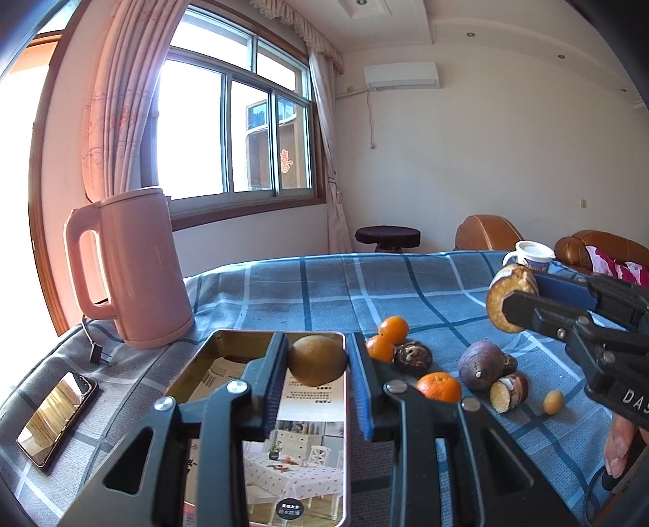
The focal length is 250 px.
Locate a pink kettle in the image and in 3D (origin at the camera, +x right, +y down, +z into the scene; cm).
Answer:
(138,268), at (-25.1, -1.3, 28.3)

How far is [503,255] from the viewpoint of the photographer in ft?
1.569

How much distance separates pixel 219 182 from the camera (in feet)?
4.496

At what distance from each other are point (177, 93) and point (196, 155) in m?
0.415

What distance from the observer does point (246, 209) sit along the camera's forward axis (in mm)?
1475

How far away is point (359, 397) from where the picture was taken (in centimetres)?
8.3

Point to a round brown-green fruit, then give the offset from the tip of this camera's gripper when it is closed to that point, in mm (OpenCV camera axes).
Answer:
[316, 361], offset (0, 3, -24)

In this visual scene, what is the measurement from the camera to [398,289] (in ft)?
1.438

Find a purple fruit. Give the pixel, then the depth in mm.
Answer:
(480,365), 187 mm

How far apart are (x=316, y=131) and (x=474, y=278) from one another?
226.2cm

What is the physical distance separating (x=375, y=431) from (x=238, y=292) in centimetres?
39.7

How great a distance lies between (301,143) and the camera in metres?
2.152

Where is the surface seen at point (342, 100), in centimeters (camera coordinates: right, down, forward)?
(28.6, -197.4, 224.9)

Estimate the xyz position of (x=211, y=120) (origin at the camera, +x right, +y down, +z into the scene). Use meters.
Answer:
(-0.649, -0.959, 1.192)

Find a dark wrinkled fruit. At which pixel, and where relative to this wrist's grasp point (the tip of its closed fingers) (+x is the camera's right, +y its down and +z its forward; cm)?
[411, 357], offset (10.1, 5.1, 11.2)

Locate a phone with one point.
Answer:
(57,418)

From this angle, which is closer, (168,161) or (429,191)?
(168,161)

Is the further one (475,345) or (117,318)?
(117,318)

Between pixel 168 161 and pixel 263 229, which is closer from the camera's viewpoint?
pixel 168 161

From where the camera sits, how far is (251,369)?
9.1 cm

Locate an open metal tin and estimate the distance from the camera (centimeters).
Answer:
[235,343], 27.2 centimeters

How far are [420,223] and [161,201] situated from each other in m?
2.479

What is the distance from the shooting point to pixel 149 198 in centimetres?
27.5
